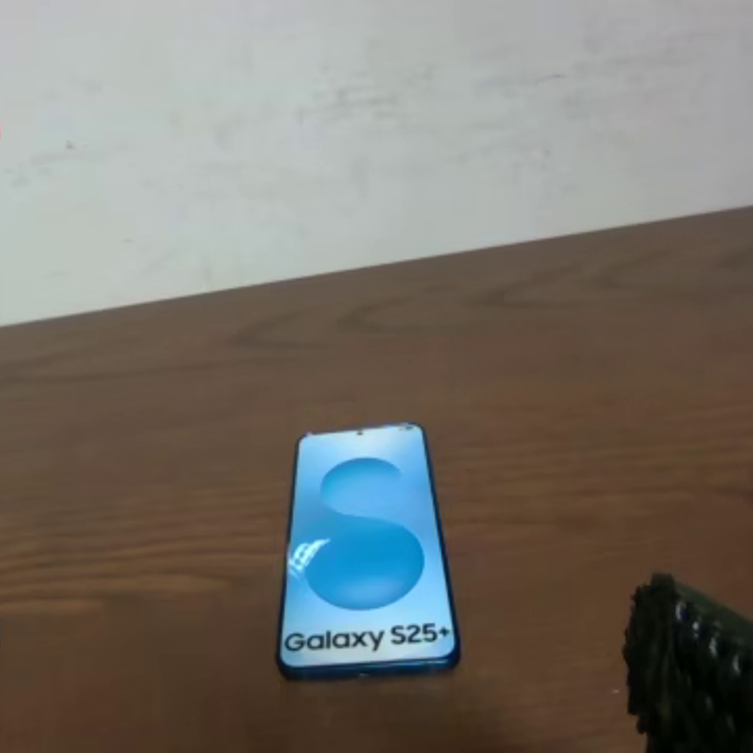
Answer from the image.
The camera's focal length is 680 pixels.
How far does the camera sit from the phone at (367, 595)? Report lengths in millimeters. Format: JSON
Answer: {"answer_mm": 296}
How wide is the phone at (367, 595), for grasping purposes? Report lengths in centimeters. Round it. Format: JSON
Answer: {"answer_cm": 7}
